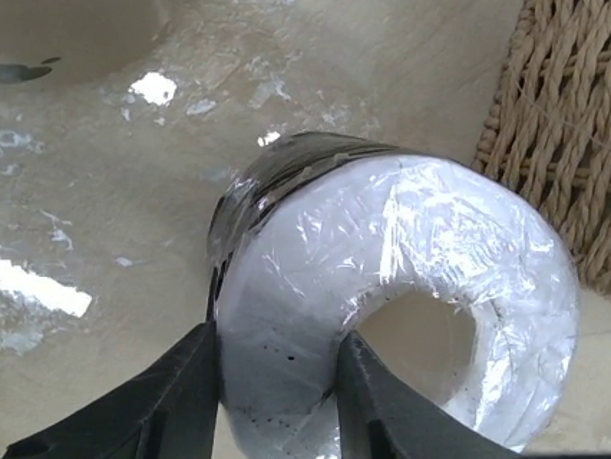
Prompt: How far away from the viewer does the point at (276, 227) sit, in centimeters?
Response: Estimated at 13.0 centimeters.

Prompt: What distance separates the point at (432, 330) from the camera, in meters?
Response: 0.142 meters.

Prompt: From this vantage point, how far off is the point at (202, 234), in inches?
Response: 9.1 inches, roughly.

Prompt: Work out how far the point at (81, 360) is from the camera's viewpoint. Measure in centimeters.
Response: Close to 23.0 centimeters.

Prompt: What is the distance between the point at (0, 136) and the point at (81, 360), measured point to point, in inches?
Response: Estimated: 3.7 inches.

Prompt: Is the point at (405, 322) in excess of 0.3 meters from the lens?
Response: No

